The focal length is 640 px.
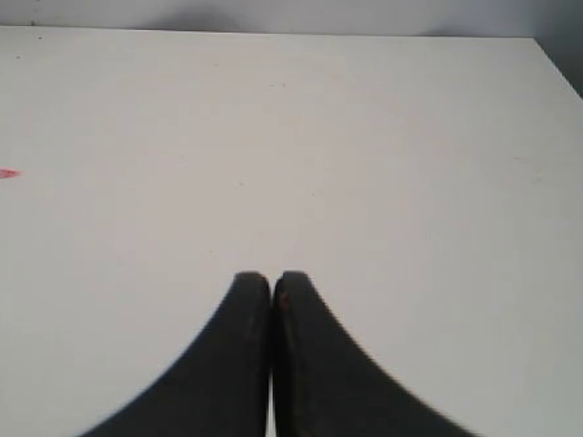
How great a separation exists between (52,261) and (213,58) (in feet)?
1.08

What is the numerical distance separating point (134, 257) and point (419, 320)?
0.17m

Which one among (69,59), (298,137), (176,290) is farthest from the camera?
(69,59)

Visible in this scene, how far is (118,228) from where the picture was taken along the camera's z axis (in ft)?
1.38

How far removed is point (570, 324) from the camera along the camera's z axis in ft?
1.22

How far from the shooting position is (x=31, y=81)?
59.1cm

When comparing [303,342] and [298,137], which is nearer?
[303,342]

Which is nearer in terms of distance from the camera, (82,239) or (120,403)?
(120,403)

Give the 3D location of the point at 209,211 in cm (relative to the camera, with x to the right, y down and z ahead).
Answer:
(-5.6, -0.4, 44.0)

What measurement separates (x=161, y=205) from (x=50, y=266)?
0.285ft

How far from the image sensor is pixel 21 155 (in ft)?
1.60

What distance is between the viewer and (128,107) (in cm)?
55.7

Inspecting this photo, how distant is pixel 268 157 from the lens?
0.50 m

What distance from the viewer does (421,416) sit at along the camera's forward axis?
0.237 ft

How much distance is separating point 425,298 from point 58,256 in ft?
0.74

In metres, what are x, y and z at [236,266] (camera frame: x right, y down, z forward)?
(-0.034, 0.030, 0.397)

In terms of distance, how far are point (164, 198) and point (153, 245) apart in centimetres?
5.1

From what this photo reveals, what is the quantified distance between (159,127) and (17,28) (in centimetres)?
29.2

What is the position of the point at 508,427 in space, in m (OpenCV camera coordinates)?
(0.101, 0.097, 0.318)

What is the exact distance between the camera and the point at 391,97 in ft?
1.94

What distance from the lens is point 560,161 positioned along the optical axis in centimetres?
51.1

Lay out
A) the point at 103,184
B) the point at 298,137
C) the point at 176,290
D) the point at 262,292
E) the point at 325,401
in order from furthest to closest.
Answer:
the point at 298,137 → the point at 103,184 → the point at 176,290 → the point at 262,292 → the point at 325,401

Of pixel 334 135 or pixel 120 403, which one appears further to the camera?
pixel 334 135
